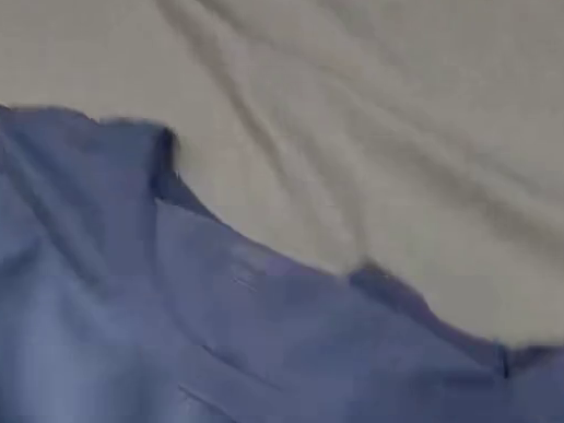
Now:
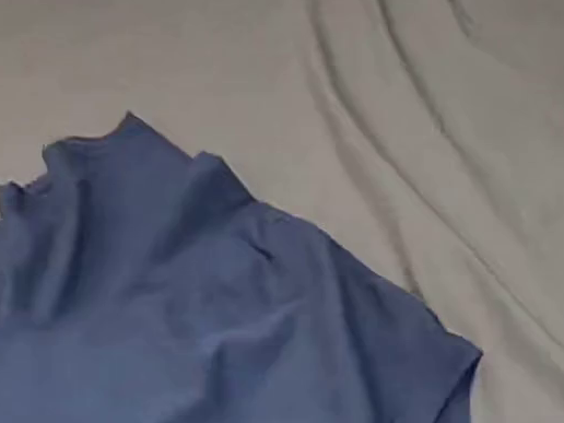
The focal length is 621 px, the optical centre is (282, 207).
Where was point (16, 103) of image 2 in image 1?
out of view
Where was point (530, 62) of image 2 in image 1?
out of view
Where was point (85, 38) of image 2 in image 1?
out of view
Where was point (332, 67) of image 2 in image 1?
out of view
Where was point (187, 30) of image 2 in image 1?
out of view
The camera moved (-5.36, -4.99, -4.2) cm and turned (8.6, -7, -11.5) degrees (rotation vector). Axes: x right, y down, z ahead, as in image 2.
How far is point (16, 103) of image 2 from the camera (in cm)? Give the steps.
Match in image 1: out of view, so can't triangulate
Depth by eye ≈ 57.4 cm
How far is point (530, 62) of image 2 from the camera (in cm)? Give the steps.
Match in image 1: out of view, so can't triangulate
Depth by eye ≈ 57.2 cm
